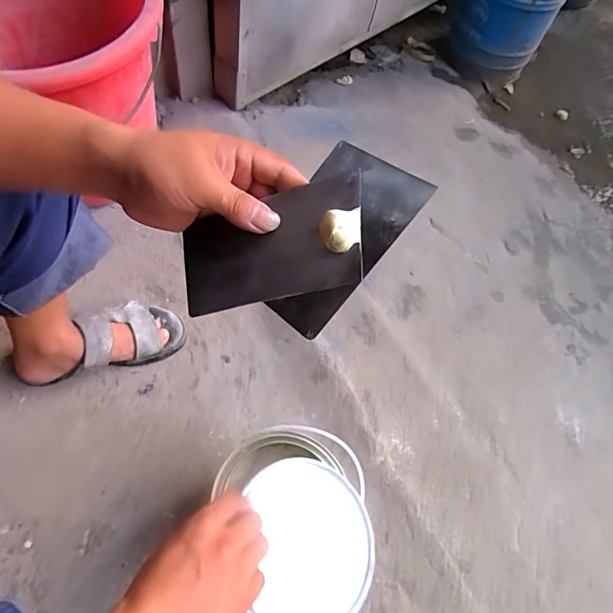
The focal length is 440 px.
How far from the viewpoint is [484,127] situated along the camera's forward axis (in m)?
1.326

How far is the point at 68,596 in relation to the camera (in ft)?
1.868

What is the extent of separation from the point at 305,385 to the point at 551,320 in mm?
544

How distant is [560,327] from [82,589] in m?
0.936

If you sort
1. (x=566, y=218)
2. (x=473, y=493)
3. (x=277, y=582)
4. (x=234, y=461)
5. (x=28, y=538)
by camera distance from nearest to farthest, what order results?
(x=277, y=582), (x=234, y=461), (x=28, y=538), (x=473, y=493), (x=566, y=218)

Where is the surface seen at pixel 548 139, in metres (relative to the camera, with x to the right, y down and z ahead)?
(0.735, -0.514, 1.383)

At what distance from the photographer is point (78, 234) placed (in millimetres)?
492

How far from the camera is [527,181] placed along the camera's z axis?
1.234m

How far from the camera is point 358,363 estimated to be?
0.769 m

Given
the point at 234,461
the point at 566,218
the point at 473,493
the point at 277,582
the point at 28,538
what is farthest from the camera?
the point at 566,218

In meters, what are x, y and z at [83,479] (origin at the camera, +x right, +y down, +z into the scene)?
(-0.326, 0.250, 0.643)

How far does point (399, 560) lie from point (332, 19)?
1105mm

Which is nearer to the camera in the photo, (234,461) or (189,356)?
(234,461)

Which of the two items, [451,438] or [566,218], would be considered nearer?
[451,438]

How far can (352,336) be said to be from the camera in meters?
0.790

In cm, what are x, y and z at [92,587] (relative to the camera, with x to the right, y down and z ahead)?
(-27.5, 35.8, 57.4)

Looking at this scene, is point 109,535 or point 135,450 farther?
point 135,450

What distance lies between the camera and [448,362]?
812 mm

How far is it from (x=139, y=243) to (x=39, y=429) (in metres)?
0.349

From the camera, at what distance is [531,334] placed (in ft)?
2.963

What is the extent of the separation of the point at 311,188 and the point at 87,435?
57.5 cm

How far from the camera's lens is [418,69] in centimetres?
143.1

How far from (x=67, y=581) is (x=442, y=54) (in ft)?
5.436
